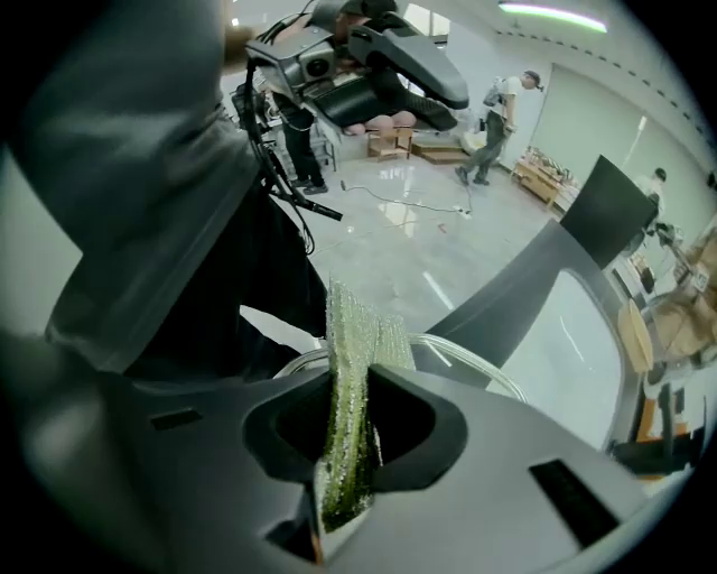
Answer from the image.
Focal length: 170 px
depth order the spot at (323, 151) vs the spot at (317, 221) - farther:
spot at (323, 151)
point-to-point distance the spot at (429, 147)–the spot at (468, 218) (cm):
189
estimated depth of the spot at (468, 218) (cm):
152
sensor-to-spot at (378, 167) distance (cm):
213
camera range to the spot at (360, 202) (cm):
164
